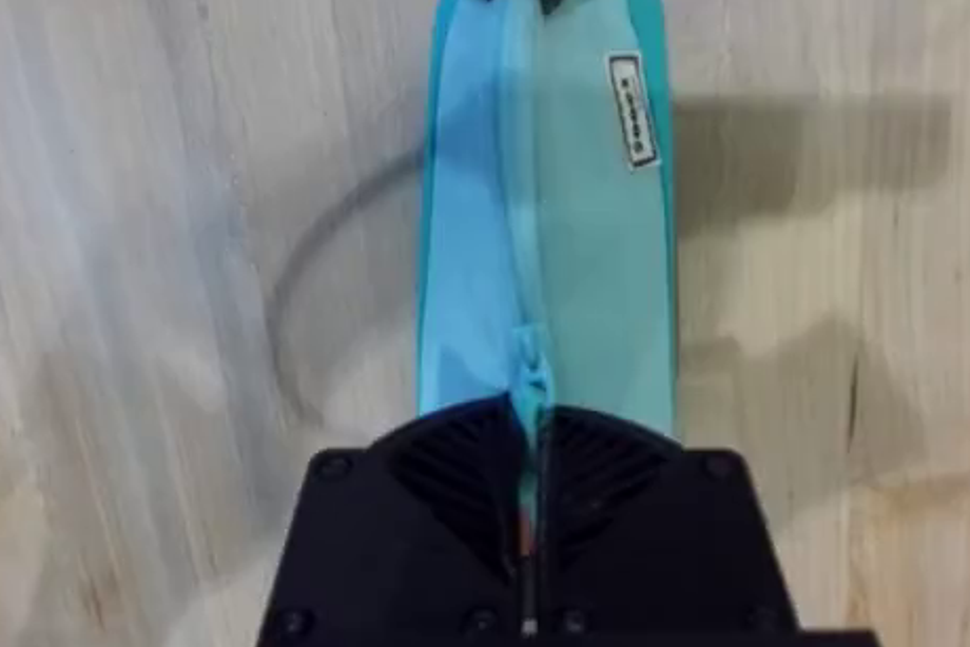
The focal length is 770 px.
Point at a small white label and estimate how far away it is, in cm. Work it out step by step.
Location: (623, 64)
Edge pixels: (622, 54), (644, 168)
Size in pixels = √((644 - 622)² + (168 - 54)²) = 116 px
Real size ≈ 3.3 cm
Depth = focal length × real size / size in pixels = 770 × 3.3 / 116 = 21.9 cm
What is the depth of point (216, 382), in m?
0.32
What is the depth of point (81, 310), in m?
0.32
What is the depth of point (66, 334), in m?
0.32
